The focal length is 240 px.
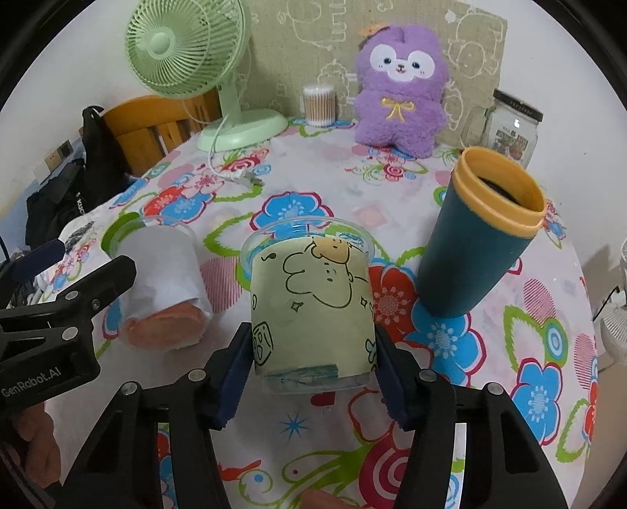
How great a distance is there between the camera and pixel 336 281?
0.10 metres

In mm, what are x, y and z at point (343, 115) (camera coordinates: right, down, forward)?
(58, -285, 386)

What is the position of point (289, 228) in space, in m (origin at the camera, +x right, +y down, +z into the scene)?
(-0.020, -0.035, 0.219)

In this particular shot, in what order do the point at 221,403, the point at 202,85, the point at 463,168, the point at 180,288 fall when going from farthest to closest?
the point at 202,85
the point at 180,288
the point at 463,168
the point at 221,403

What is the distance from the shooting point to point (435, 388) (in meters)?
0.06

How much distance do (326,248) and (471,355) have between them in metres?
0.13

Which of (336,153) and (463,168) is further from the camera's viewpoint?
(336,153)

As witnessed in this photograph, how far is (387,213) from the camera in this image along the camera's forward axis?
0.23 metres

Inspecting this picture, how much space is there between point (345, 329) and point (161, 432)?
150 mm

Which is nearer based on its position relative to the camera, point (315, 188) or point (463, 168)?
point (463, 168)

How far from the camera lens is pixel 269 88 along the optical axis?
0.39 metres

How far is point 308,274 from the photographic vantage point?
97mm

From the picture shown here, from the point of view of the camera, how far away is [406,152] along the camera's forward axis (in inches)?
11.77

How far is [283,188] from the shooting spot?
10.20 inches

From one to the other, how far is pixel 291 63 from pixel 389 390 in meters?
0.50

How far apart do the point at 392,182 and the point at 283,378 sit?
9.69 inches

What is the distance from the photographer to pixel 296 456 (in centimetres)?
10.9

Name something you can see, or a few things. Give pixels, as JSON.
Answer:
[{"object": "cartoon-print clear cup", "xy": [312, 302]}]
